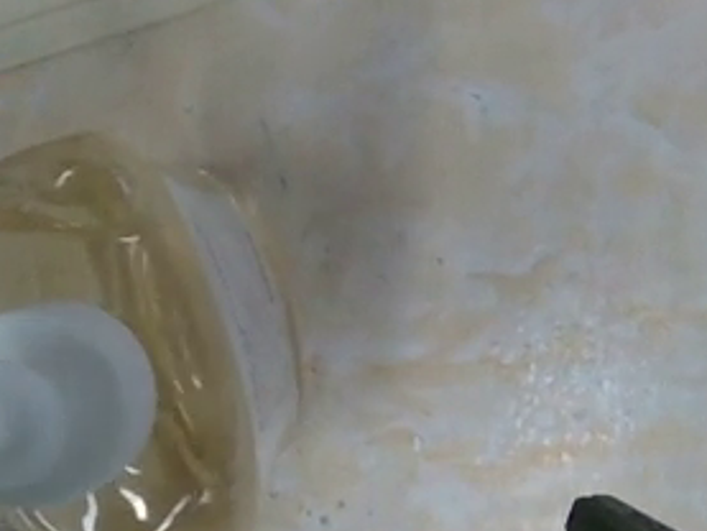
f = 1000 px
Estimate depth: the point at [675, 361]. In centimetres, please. Approximately 31.8 cm.
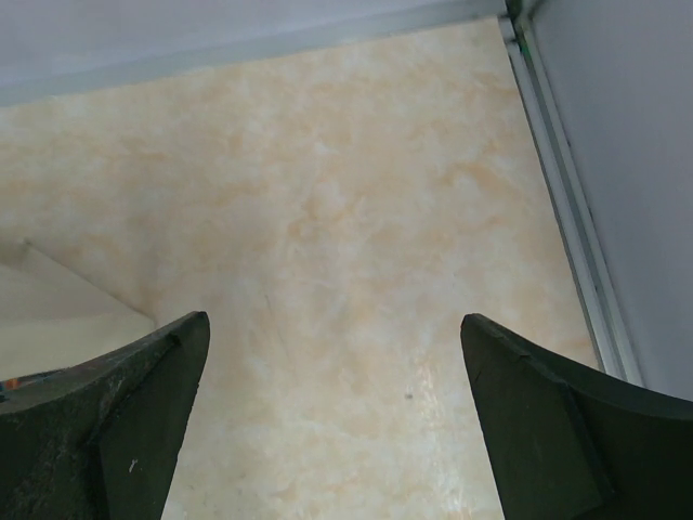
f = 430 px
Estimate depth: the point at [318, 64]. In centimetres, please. Approximately 41.5 cm.
